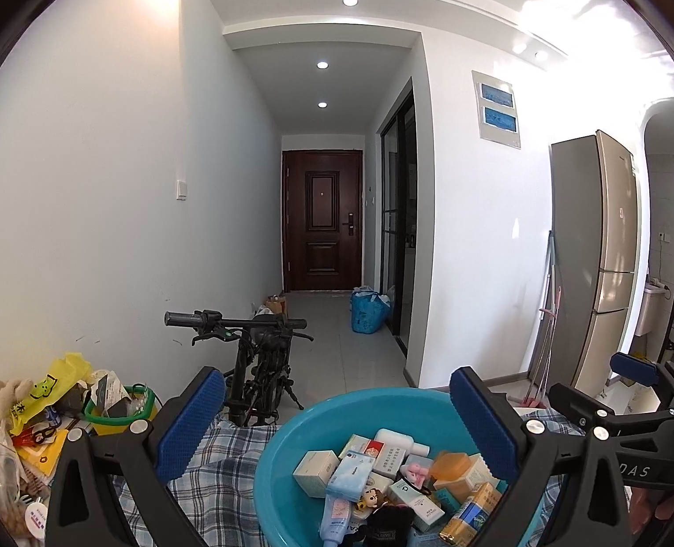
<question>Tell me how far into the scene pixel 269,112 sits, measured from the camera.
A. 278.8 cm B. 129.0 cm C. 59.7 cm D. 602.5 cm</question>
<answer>A</answer>
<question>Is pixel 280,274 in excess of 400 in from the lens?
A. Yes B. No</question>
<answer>B</answer>
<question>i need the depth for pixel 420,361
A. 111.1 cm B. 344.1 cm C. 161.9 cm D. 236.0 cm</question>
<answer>C</answer>
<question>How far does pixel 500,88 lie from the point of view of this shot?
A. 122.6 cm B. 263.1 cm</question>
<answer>A</answer>
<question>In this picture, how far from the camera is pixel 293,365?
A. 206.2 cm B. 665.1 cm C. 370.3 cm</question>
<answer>A</answer>
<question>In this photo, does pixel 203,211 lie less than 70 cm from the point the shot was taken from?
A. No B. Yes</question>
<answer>A</answer>
